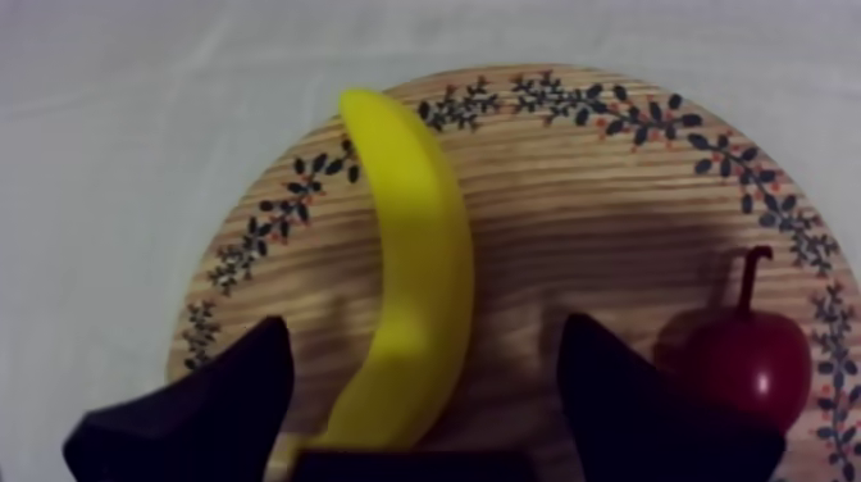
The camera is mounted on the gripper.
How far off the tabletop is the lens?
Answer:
It's 19.0 cm up.
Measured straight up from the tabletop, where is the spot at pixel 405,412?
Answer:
Its height is 3.1 cm.
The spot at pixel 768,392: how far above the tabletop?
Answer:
Its height is 4.6 cm.
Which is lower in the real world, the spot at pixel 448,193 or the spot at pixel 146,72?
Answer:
The spot at pixel 146,72 is lower.
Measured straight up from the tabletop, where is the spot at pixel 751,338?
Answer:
Its height is 4.5 cm.
